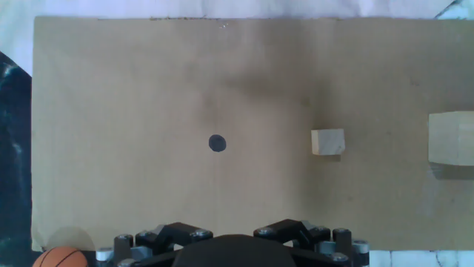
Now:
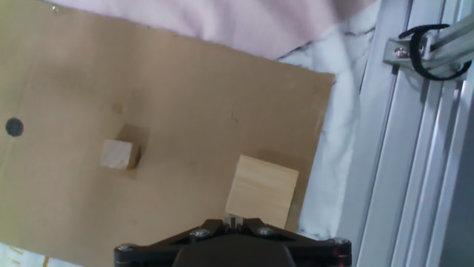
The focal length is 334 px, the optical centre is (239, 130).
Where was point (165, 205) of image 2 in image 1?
[373, 177]
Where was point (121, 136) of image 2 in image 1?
[316, 126]
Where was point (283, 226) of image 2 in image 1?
out of view
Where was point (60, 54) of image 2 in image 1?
[237, 66]
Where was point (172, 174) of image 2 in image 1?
[371, 148]
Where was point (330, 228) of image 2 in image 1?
out of view
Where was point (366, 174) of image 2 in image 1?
out of view
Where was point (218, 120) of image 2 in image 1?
[400, 88]
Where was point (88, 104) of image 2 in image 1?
[277, 105]
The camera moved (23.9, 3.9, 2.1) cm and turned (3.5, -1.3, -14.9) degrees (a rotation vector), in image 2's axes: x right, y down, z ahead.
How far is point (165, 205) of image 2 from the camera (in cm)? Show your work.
In image 1: (373, 177)
Lens distortion: small
With the camera's turn undone = (373, 177) rotated by (-3.5, 1.3, 14.9) degrees = (364, 233)
Shift in x = 364 - 165 = 199 px
Pixels from centre = 364 - 239 = 125 px
Depth = (focal length * move right - pixels from centre * move ahead) / shift = (334 * 23.9 - 125 * 2.1) / 199 = (7982.6 - 262.5) / 199 = 7720.1 / 199 = 38.8 cm
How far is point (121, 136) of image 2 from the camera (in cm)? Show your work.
In image 1: (316, 126)
Lens distortion: small
With the camera's turn undone = (316, 126) rotated by (-3.5, 1.3, 14.9) degrees = (320, 167)
Shift in x = 320 - 121 = 199 px
Pixels from centre = 320 - 239 = 81 px
Depth = (focal length * move right - pixels from centre * move ahead) / shift = (334 * 23.9 - 81 * 2.1) / 199 = (7982.6 - 170.1) / 199 = 7812.5 / 199 = 39.3 cm
